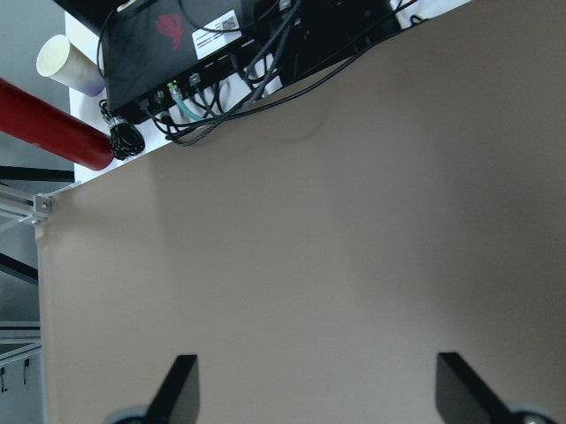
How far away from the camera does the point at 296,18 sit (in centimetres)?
39.7

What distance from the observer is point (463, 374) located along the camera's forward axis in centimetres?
11.8

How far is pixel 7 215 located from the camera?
48.0 cm
